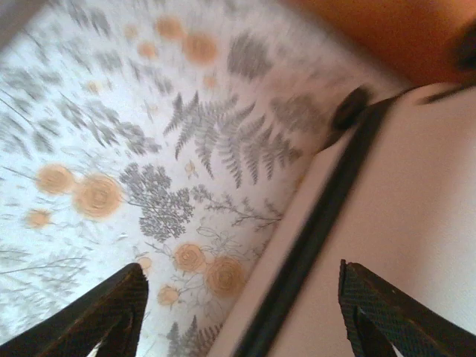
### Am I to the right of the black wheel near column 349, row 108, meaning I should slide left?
no

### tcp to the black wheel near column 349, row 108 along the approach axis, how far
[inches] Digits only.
10.6

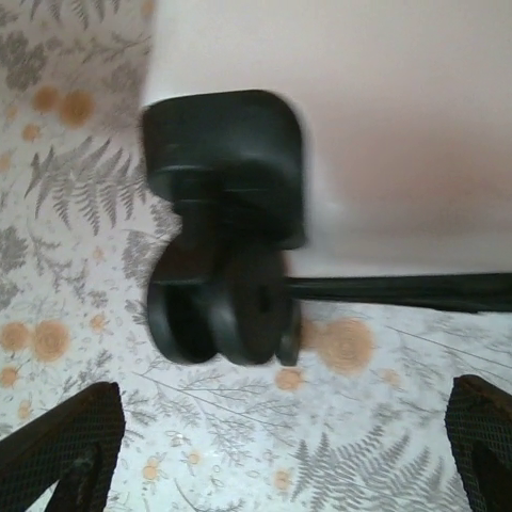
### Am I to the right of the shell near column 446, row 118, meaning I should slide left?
no

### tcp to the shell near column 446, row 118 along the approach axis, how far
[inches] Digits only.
3.1

